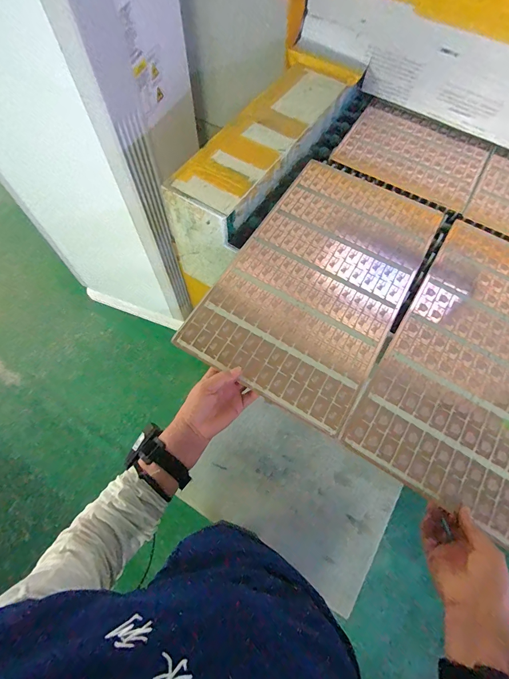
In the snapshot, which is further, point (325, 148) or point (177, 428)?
point (325, 148)

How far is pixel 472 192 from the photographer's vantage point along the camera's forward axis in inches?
27.63

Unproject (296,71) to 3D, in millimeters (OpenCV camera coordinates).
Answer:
(96, -609, 752)

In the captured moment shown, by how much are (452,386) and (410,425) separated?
9.9 cm

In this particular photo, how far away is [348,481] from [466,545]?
1.693ft

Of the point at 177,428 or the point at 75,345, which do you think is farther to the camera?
the point at 75,345

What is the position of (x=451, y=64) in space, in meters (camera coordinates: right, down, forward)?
(0.416, -0.580, 0.697)

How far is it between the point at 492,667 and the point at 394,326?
0.421 metres

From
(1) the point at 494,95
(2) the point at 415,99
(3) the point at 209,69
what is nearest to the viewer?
(1) the point at 494,95

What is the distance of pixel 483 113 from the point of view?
2.393 ft

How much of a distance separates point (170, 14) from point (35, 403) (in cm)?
147.1

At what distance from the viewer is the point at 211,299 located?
0.575m

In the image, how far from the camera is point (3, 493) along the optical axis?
132.3 cm

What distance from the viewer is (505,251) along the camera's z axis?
2.103ft

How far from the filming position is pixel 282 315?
0.566m

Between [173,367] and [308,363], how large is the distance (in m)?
1.139

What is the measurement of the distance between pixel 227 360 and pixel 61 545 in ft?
1.017

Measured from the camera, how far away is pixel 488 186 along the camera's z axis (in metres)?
0.713

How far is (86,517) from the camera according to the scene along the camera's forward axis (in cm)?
41.2

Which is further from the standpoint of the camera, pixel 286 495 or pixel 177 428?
pixel 286 495

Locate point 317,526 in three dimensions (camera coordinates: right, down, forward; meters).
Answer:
(0.163, 0.485, 0.858)

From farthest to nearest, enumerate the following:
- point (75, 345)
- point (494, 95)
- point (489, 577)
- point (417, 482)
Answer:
point (75, 345), point (494, 95), point (417, 482), point (489, 577)

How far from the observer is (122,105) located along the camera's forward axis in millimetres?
739
